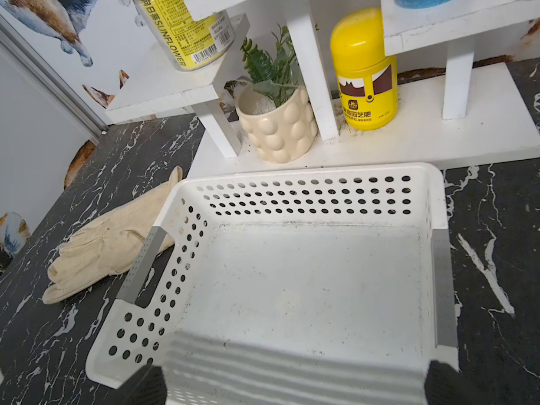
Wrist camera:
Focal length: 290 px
width of the yellow bottle in scene ... 0.068 m
lens-to-yellow bottle distance ... 0.330 m
